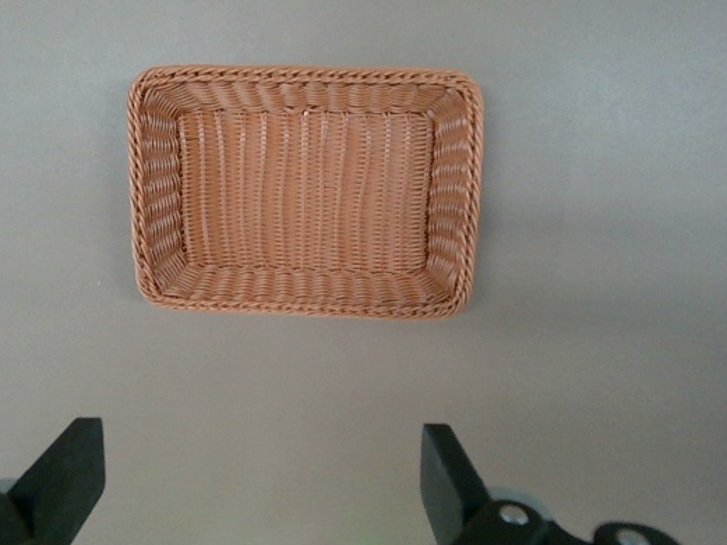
Straight-line range from the fingertips to the brown basket at (307, 73): 16.5 in.
